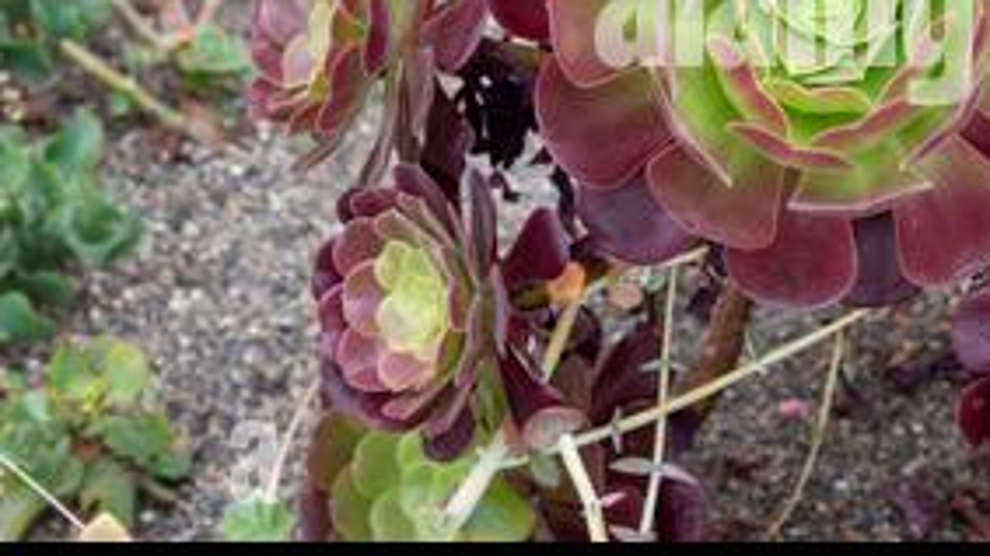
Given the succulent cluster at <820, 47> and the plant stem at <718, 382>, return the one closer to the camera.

The succulent cluster.

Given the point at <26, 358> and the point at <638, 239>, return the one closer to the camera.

The point at <638, 239>.

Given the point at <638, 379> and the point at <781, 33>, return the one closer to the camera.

The point at <781, 33>.

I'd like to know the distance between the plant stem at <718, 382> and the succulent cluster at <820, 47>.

266 millimetres.

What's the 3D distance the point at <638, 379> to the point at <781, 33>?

284 millimetres.

